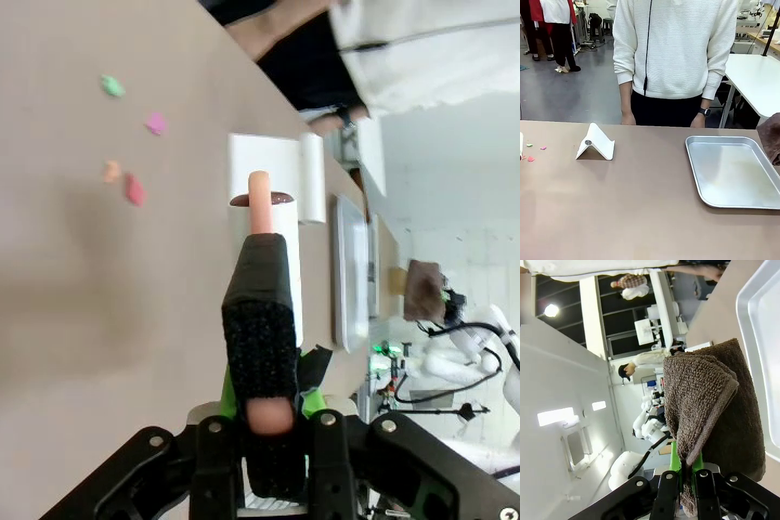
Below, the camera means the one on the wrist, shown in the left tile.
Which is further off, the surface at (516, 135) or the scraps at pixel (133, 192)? The surface at (516, 135), by depth.
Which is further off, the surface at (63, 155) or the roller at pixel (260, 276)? The surface at (63, 155), by depth.
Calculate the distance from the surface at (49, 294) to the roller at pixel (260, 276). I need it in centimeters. Roughly 18.2 cm.
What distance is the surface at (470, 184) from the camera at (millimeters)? 3832 mm or so.
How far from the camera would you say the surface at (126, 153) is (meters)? It's about 0.299 m away.
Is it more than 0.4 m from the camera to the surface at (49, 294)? no
